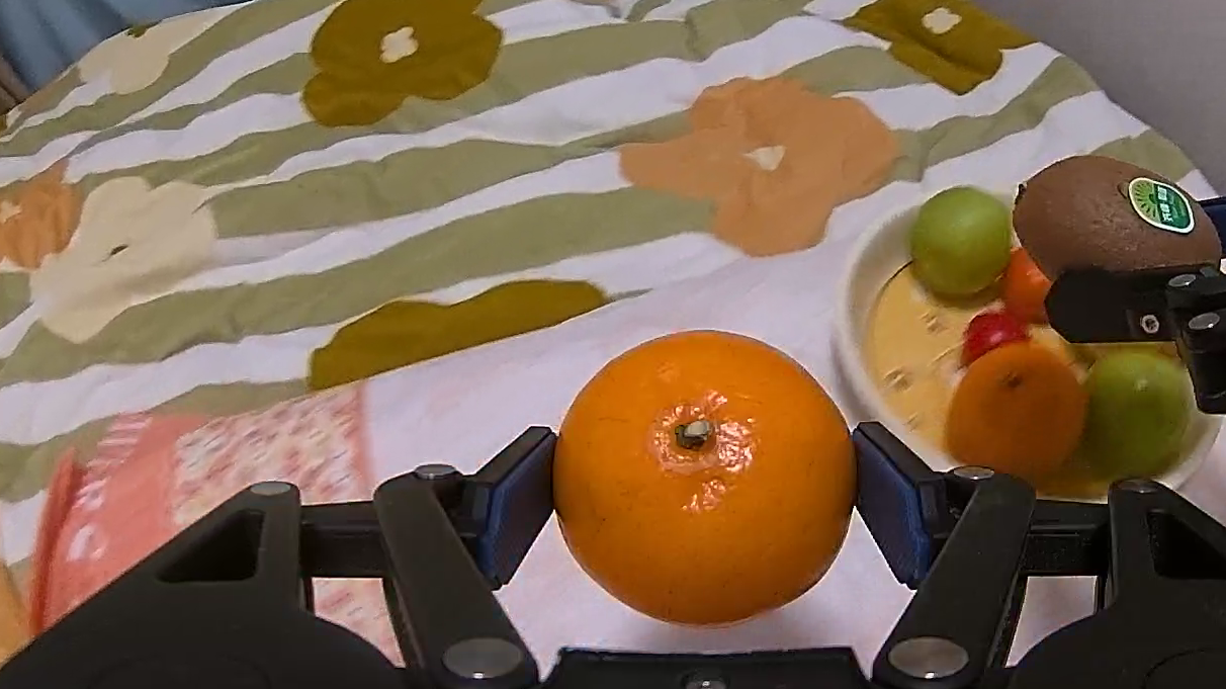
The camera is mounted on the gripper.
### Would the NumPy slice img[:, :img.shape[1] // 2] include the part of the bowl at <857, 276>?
No.

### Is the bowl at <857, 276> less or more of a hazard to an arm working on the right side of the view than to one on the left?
More.

